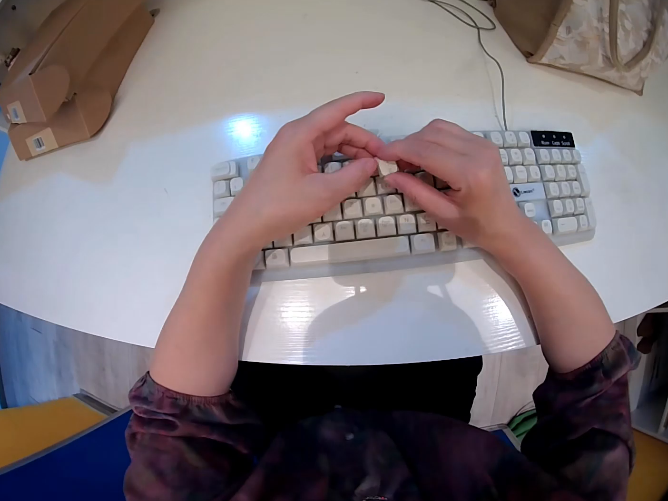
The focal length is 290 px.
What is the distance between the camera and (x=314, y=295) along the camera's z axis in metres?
0.27

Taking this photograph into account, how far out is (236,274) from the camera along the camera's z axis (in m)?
0.20

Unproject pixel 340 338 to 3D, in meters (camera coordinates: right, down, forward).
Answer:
(0.007, 0.083, 0.268)

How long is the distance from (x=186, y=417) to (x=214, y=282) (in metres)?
0.14

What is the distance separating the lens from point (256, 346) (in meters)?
0.27

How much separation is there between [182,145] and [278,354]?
0.897 ft

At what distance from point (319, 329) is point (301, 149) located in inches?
6.53

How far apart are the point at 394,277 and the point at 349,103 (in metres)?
0.16

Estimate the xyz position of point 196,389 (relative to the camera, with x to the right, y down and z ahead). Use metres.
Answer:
(-0.123, 0.132, 0.227)

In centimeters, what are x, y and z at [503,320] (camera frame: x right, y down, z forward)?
(17.2, 6.9, 25.1)

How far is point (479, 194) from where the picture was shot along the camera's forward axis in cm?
18.0

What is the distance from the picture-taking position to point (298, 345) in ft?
0.88

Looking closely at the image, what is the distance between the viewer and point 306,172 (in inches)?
7.63

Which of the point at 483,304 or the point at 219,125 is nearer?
the point at 483,304

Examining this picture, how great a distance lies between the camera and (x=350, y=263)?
26.5 centimetres

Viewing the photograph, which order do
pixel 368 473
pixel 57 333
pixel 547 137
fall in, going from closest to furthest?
1. pixel 368 473
2. pixel 547 137
3. pixel 57 333

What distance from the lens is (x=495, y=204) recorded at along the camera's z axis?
0.19 metres

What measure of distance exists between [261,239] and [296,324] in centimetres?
11.3

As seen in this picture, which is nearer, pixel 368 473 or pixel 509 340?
pixel 368 473

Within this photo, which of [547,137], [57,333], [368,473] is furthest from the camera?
[57,333]

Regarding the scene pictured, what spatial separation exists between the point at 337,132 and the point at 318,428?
1.020 feet

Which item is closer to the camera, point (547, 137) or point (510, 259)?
point (510, 259)

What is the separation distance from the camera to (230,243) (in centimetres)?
18.9
